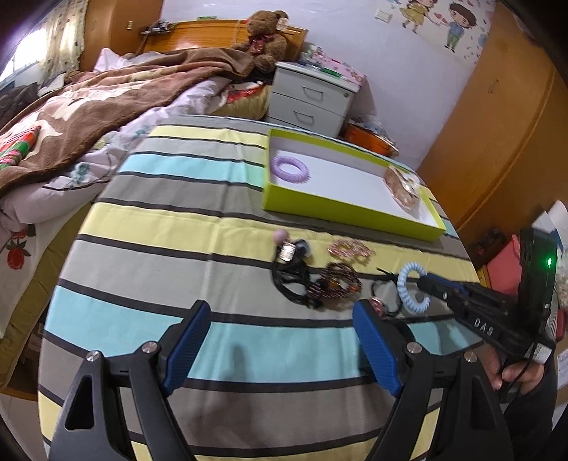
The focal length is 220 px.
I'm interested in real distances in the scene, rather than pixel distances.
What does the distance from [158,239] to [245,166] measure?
0.491 ft

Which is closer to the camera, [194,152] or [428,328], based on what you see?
[428,328]

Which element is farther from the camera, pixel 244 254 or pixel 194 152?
pixel 194 152

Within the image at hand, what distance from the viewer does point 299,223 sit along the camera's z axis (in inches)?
9.18

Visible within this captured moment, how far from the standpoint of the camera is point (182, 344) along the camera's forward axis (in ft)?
0.257

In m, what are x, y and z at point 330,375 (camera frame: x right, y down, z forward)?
(0.038, 0.102, 0.143)

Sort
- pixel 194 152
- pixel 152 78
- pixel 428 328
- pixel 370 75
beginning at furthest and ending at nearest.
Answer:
pixel 370 75
pixel 152 78
pixel 194 152
pixel 428 328

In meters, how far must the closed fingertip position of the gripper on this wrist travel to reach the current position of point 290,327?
0.044

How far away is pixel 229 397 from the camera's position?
0.118 m

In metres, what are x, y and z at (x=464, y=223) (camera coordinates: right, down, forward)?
(0.734, -0.082, 0.643)

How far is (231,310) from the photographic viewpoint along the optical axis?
0.158 metres

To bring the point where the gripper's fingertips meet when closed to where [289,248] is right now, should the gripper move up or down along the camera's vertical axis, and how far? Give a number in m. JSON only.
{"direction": "up", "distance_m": 0.031}

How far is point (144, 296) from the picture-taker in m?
0.143

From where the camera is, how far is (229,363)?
133mm

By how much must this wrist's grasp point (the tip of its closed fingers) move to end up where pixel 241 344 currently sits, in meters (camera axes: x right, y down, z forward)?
(-0.028, 0.038, 0.014)

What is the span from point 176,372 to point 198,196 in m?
0.188

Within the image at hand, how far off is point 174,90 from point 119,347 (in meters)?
0.780

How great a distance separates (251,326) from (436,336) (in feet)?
0.677

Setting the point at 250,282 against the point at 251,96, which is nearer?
the point at 250,282

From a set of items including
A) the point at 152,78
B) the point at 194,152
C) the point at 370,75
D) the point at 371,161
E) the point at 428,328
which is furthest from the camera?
the point at 370,75

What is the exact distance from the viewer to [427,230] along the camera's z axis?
0.261 meters

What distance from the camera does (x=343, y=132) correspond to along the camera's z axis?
1.150m

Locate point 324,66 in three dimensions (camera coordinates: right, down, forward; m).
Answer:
(0.246, -1.006, 0.917)

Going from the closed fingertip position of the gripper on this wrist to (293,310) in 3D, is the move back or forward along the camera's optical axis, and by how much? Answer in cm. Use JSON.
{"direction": "forward", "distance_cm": 4.1}

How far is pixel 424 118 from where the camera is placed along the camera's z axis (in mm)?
1034

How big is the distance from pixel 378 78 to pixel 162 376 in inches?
62.09

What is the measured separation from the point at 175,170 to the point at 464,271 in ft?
1.527
